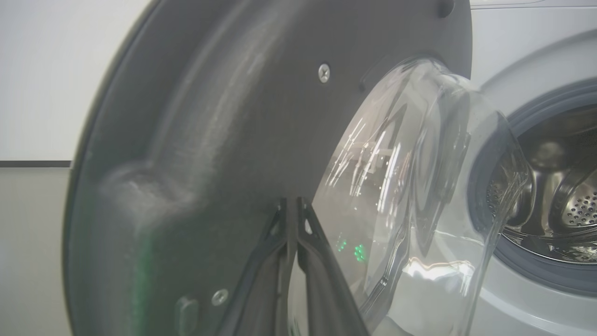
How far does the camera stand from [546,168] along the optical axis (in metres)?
0.341

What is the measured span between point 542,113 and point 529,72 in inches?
2.46

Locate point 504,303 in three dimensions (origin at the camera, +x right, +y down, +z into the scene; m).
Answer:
(0.392, 0.237, 0.418)

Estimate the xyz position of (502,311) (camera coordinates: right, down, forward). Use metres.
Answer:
(0.392, 0.255, 0.422)

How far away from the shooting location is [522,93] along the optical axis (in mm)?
327

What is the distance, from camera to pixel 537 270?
14.98 inches

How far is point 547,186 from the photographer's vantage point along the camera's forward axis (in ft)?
1.143

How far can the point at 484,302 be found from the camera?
43.7 centimetres

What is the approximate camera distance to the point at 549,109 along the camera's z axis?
31.0 centimetres

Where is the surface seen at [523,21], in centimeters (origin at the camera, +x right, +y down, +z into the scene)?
(32.1, -22.6, 30.6)

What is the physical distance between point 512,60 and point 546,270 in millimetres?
354

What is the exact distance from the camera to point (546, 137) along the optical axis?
32.4cm

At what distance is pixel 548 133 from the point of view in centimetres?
32.1

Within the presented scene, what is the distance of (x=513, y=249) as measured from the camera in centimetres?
40.1
